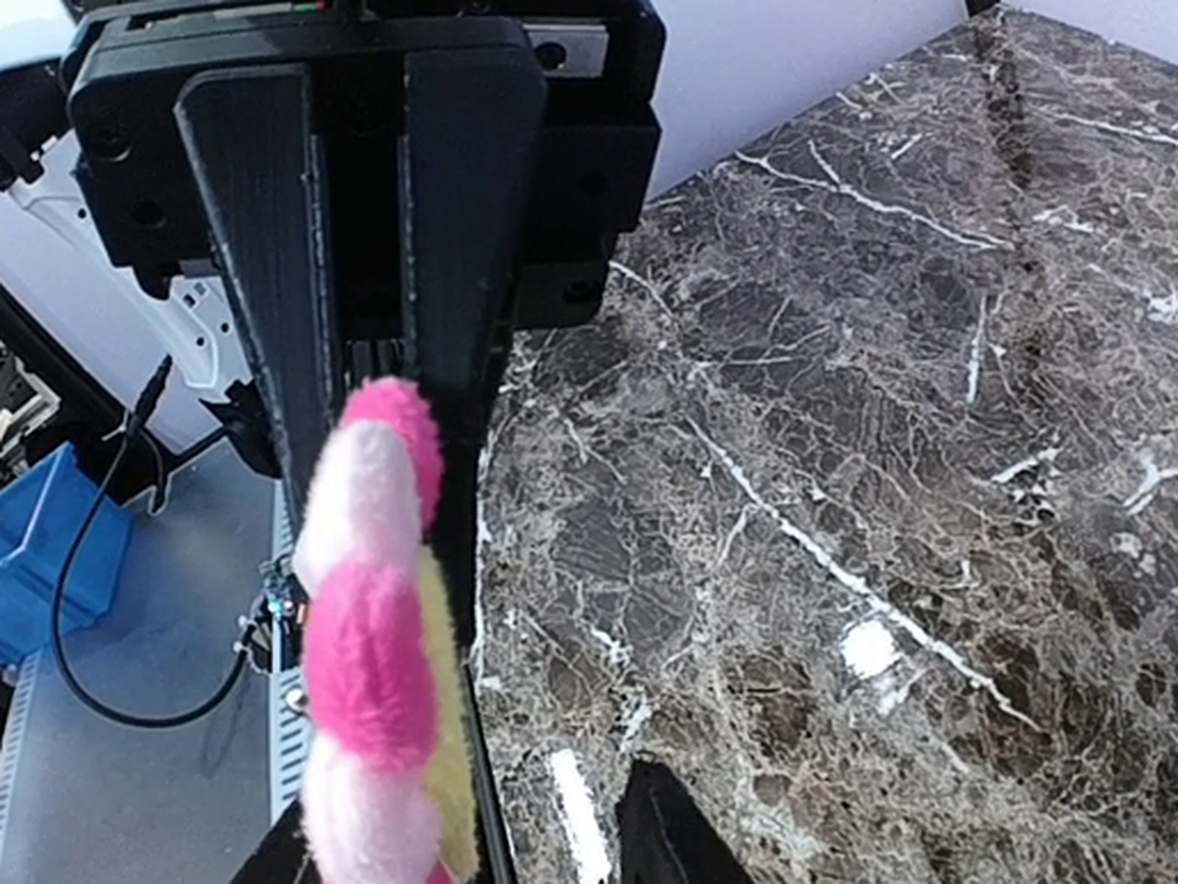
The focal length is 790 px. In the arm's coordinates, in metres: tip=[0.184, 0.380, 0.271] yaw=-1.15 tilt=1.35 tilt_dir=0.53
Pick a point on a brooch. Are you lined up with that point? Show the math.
Brooch: pixel (372, 674)
Where the gripper would land if lowered straight down: below the image
Offset right in the image ≈ 0.014 m
Offset up in the image ≈ -0.010 m (measured in the arm's xy plane; from this camera angle, the point appears above the landing spot)
Image right, in the arm's axes = (cos(yaw), sin(yaw)) = (cos(-1.15), sin(-1.15)) = (0.408, -0.913)
Image up, in the arm's axes = (-sin(yaw), cos(yaw)) = (0.913, 0.408)
Move = offset right * image right + offset up * image up = 0.014 * (0.408, -0.913) + (-0.010) * (0.913, 0.408) = (-0.003, -0.017) m
New position = tip + move = (0.184, 0.380) + (-0.003, -0.017) = (0.181, 0.363) m
Length of the move = sqrt((-0.003)^2 + (-0.017)^2) = 0.017 m
Lined up (within 0.02 m)? 0.017 < 0.02, so yes
